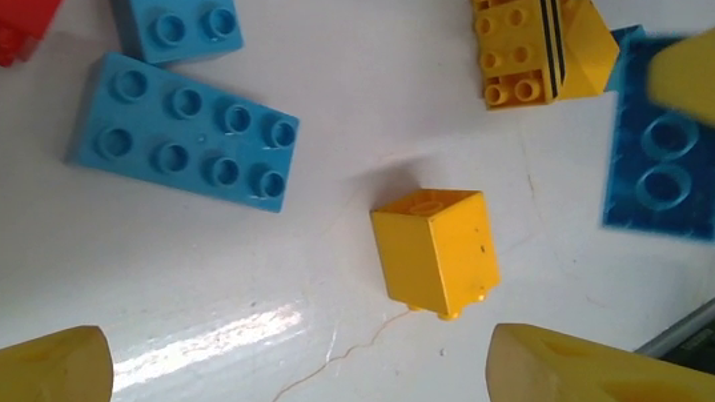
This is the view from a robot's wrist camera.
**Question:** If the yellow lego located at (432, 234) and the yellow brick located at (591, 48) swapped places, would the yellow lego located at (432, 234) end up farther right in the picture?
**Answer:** Yes.

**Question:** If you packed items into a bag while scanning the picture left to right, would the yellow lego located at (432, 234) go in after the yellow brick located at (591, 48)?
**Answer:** No.

